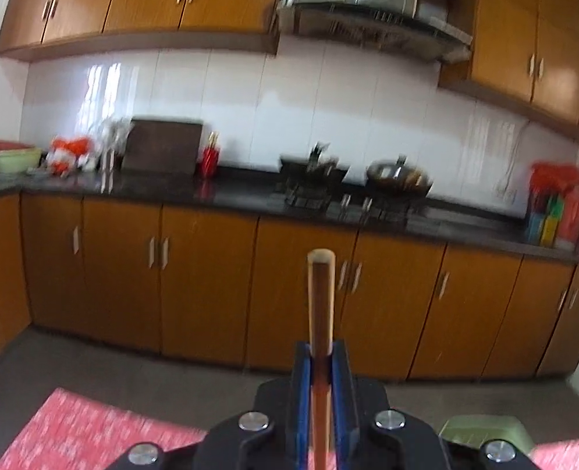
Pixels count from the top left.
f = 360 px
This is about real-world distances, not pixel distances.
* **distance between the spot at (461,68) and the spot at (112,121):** 1.8 meters
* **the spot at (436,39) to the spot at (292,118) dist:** 0.8 meters
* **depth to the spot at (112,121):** 1.7 meters
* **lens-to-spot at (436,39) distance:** 1.3 meters
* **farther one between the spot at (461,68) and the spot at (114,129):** The spot at (114,129)
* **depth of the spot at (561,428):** 1.2 meters
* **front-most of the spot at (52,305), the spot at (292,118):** The spot at (52,305)
